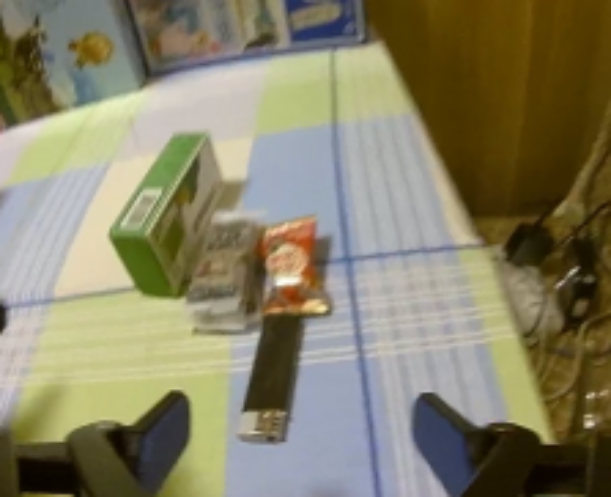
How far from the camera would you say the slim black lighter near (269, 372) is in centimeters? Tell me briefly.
Close to 27.6 centimetres.
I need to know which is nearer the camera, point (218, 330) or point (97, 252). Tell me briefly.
It's point (218, 330).
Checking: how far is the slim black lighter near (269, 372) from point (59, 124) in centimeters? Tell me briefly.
I'd say 47.1 centimetres.
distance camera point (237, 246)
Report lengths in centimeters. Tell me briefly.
I'd say 32.4 centimetres.
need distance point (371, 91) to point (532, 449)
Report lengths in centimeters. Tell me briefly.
approx 46.4 centimetres
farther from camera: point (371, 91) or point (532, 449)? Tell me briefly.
Probably point (371, 91).
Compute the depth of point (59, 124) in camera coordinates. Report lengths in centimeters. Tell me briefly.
About 57.0 centimetres from the camera.
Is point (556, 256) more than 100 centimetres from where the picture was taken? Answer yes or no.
no
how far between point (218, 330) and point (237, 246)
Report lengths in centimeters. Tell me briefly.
~5.4 centimetres
